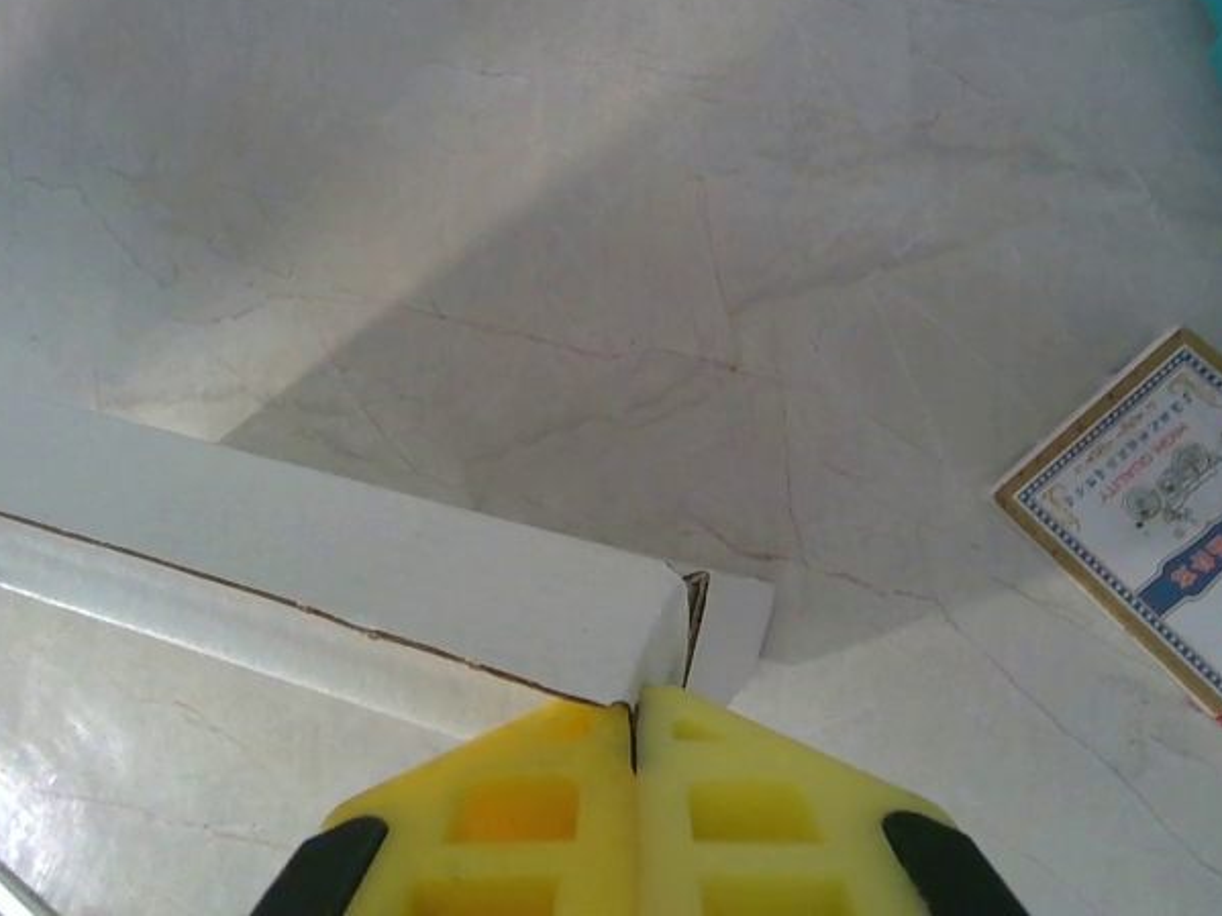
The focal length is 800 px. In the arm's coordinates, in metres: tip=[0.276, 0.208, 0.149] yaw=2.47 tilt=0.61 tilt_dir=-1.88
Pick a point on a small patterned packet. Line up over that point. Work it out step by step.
Small patterned packet: pixel (1169, 529)
Going straight down, the gripper lands at: (746, 603)
Offset right in the picture ≈ 0.099 m
Offset up in the picture ≈ 0.020 m
Picture right, in the arm's axes = (cos(yaw), sin(yaw)) = (cos(2.47), sin(2.47)) = (-0.783, 0.622)
Picture up, in the arm's axes = (-sin(yaw), cos(yaw)) = (-0.622, -0.783)
Move = offset right × picture right + offset up × picture up = 0.099 × (-0.783, 0.622) + 0.020 × (-0.622, -0.783) = (-0.090, 0.046) m
New position = tip + move = (0.276, 0.208) + (-0.090, 0.046) = (0.186, 0.254) m
Distance to move = √((-0.090)² + 0.046²) = 0.101 m
Lined up before moving (within 0.02 m)? 0.101 ≥ 0.02, so no
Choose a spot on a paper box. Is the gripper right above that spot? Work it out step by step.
Paper box: pixel (341, 539)
Going straight down, the gripper lands at: (746, 603)
Offset right in the picture ≈ -0.041 m
Offset up in the picture ≈ 0.022 m
Picture right, in the arm's axes = (cos(yaw), sin(yaw)) = (cos(2.47), sin(2.47)) = (-0.783, 0.622)
Picture up, in the arm's axes = (-sin(yaw), cos(yaw)) = (-0.622, -0.783)
Move = offset right × picture right + offset up × picture up = -0.041 × (-0.783, 0.622) + 0.022 × (-0.622, -0.783) = (0.018, -0.043) m
New position = tip + move = (0.276, 0.208) + (0.018, -0.043) = (0.294, 0.165) m
Distance to move = √(0.018² + (-0.043)²) = 0.047 m
Lined up (within 0.02 m)? 0.047 ≥ 0.02, so no
